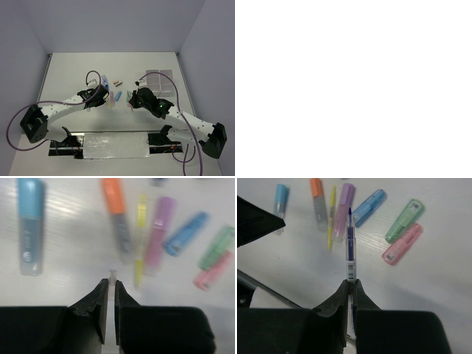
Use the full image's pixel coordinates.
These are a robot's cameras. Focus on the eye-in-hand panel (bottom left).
Question: Between the purple marker at (159, 233) and the blue marker at (30, 222), what's the distance, in centimeters?
Answer: About 18.5 centimetres.

Question: Estimate the extra distance from the camera to the spot at (193, 280) compared with the yellow pen at (141, 215). I need it in centimeters.
Answer: About 6.2 centimetres.

Question: Who's farther from the camera here, the blue marker at (30, 222) or the purple marker at (159, 233)?
Answer: The purple marker.

Question: Report the depth value at the spot at (149, 195). I need it in centimeters.
Answer: About 21.3 centimetres.

Question: the orange marker at (116, 211) further than 8.8 centimetres from cam
(Y/N)
Answer: Y.

Question: Distance of the spot at (57, 259) relative to the spot at (149, 195), in centimeters?
Answer: About 16.4 centimetres.

Question: What is the depth value of the spot at (103, 296), in centimeters?
Answer: About 10.0 centimetres.

